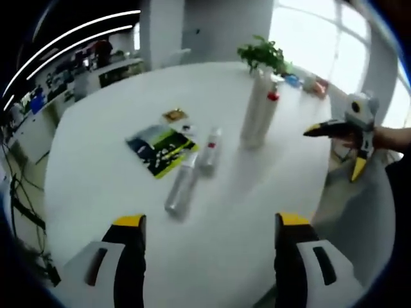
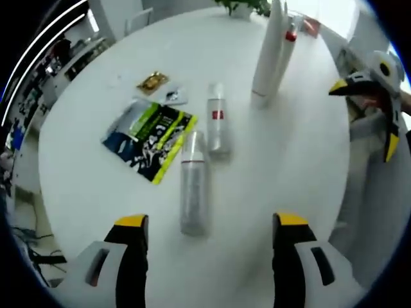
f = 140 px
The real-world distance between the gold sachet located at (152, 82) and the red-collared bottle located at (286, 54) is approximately 26.7 cm.
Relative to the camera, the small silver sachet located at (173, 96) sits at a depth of 23.1 cm.
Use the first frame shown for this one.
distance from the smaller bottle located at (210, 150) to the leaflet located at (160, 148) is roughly 11.3 cm
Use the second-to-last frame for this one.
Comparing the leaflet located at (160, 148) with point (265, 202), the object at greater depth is the leaflet located at (160, 148).
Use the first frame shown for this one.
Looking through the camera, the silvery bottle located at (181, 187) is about 20.6 cm away.
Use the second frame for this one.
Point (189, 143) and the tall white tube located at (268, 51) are 14.9 cm apart.
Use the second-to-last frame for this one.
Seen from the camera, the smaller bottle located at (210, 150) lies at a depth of 26.6 cm.
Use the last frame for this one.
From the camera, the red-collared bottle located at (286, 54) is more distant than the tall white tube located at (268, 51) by 2.6 cm.
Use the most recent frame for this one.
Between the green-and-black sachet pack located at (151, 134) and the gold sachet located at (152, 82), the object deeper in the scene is the gold sachet.
